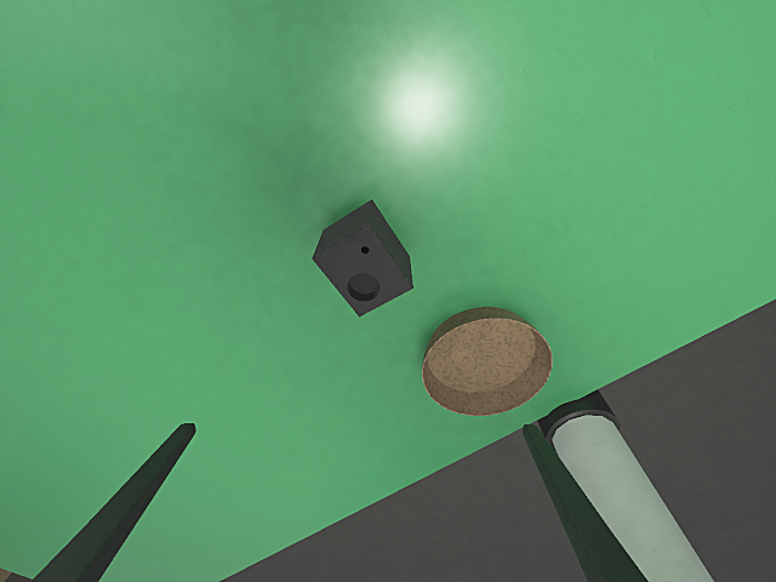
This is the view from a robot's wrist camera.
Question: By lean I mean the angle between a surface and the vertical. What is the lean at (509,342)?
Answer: 90°.

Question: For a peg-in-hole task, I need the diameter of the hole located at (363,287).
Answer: 2.7 cm.

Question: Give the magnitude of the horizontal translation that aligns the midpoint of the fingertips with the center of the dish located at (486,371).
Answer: 21.2 cm.

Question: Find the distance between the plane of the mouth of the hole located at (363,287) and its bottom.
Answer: 1.3 cm.

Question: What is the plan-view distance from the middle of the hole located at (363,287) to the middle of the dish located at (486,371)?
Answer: 17.3 cm.

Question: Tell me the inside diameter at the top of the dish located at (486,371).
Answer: 13.4 cm.

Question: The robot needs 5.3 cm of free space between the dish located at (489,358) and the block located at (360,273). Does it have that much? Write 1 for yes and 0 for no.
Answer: 1

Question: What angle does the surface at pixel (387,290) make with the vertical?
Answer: 90°.

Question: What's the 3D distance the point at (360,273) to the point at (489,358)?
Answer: 19.7 cm.

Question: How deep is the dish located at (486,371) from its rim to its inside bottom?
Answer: 2.9 cm.

